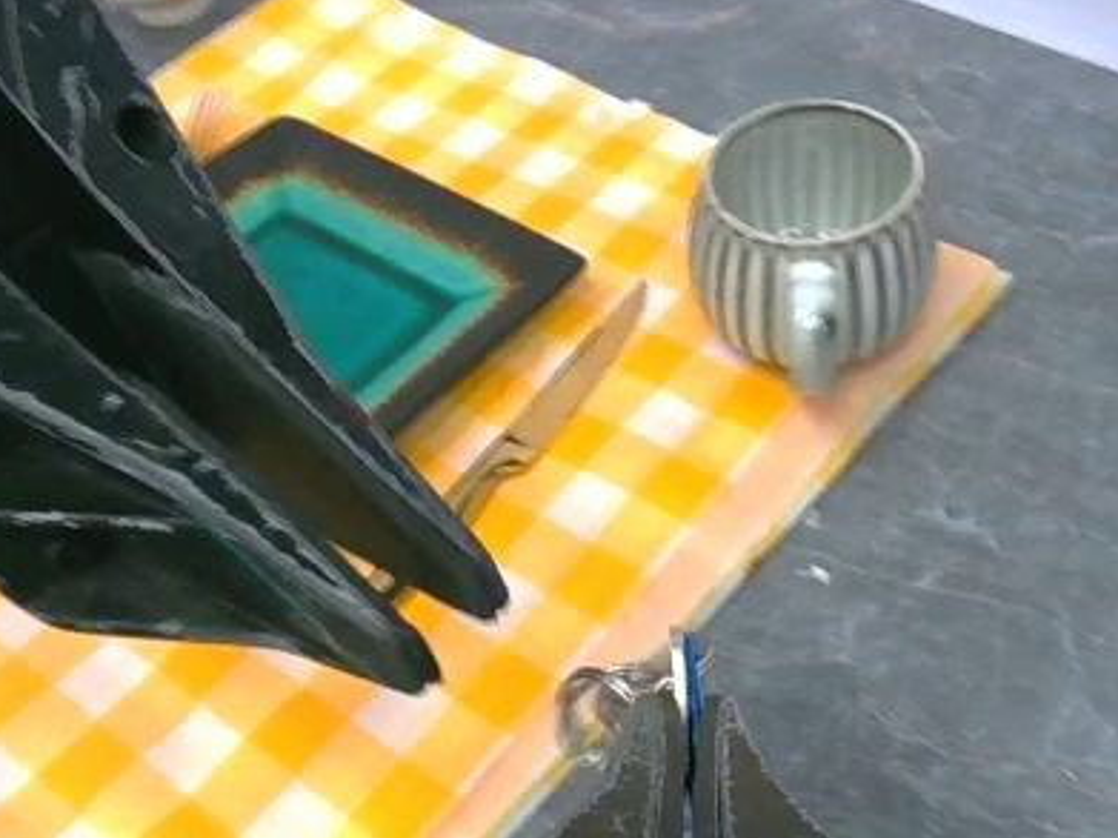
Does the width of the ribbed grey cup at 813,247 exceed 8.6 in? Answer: Nope.
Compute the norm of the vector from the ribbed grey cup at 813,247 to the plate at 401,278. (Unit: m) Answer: 0.20
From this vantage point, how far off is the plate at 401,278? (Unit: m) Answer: 0.50
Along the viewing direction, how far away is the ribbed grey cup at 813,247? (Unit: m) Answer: 0.40
